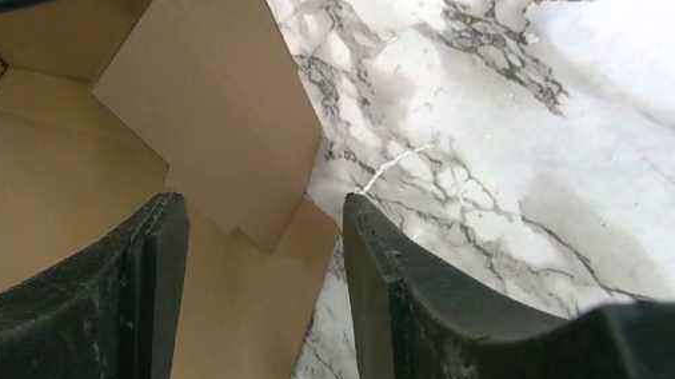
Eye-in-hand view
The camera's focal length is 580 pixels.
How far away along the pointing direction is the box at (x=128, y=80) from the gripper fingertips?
0.8 inches
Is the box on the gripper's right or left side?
left
